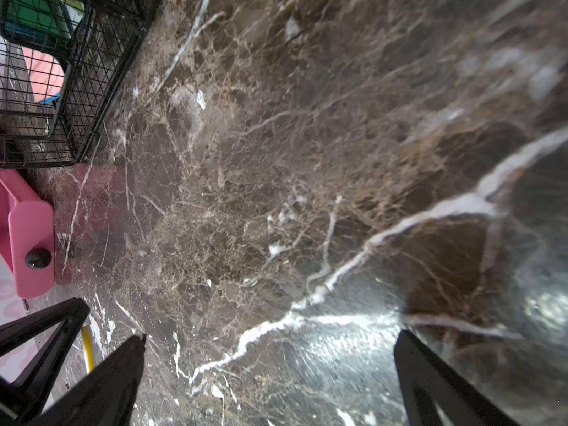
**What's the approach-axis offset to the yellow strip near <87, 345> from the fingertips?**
0.182 m

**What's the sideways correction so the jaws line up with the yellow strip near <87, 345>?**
left by 0.267 m

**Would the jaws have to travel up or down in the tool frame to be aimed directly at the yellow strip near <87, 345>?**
down

